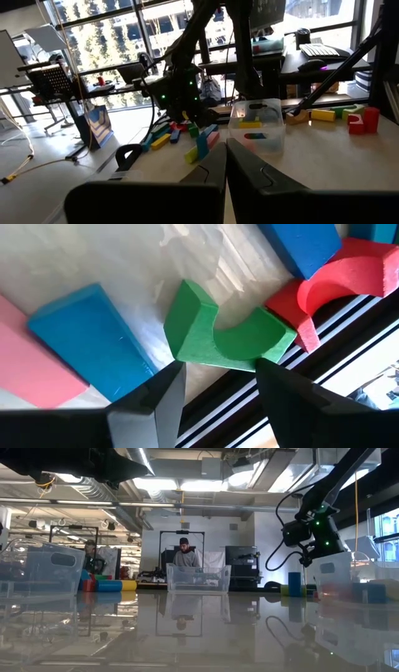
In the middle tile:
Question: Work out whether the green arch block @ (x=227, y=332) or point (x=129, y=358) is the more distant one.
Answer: The green arch block @ (x=227, y=332).

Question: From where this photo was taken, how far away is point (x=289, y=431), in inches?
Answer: 2.9 in.

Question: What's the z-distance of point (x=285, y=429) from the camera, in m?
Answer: 0.076 m.

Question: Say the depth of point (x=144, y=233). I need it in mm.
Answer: 83 mm.

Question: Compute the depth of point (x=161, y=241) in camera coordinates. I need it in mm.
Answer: 87 mm.

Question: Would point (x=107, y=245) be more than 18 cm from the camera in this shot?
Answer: No.

